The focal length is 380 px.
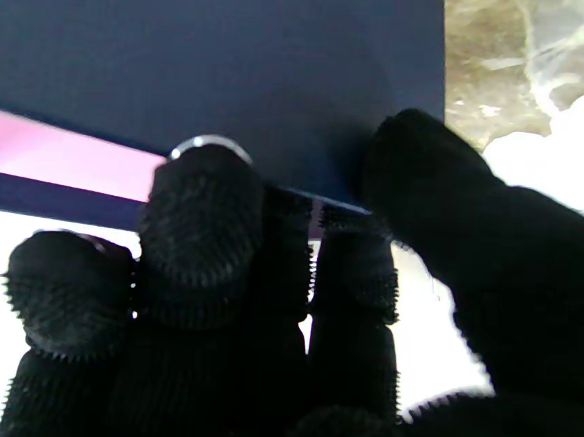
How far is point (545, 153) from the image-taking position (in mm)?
240

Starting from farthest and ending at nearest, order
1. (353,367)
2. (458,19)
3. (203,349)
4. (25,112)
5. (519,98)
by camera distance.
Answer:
(519,98) → (458,19) → (353,367) → (203,349) → (25,112)

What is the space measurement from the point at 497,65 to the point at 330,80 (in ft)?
0.32

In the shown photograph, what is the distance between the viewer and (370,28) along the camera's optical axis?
0.11 meters

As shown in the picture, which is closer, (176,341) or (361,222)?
(176,341)

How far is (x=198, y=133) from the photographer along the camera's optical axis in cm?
7.5

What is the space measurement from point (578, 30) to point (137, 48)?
5.71 inches

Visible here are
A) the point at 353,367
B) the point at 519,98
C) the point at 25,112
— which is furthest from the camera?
the point at 519,98

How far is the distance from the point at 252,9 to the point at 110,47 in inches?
1.32

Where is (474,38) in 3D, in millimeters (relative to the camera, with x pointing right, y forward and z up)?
(65, 144, 65)

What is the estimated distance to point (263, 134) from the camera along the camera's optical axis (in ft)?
0.28

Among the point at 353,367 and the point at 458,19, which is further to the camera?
the point at 458,19

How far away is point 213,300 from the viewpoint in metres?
0.07

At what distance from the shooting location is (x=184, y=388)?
0.07 meters

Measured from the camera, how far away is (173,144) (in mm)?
72

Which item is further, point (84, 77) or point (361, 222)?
point (361, 222)

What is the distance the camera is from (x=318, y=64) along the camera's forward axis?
0.311ft

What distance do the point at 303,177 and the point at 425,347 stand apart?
65.9 cm

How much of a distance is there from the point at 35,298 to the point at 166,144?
0.121 ft

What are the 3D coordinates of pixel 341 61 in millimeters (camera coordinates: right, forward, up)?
(12, 99, 41)

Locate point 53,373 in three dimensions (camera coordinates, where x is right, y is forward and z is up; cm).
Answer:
(-5.0, 7.3, -3.3)

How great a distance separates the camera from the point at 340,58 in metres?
0.10
